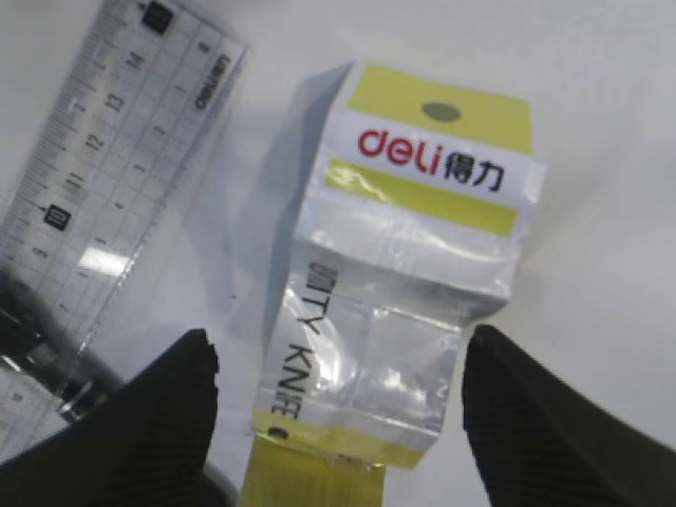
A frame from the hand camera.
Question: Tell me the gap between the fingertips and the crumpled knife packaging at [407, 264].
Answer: I'd put it at 38mm.

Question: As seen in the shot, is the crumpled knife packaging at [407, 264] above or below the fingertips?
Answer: The crumpled knife packaging at [407, 264] appears above the fingertips in the shot.

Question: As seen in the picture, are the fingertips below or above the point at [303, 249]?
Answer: In the picture, the fingertips are below the point at [303, 249].

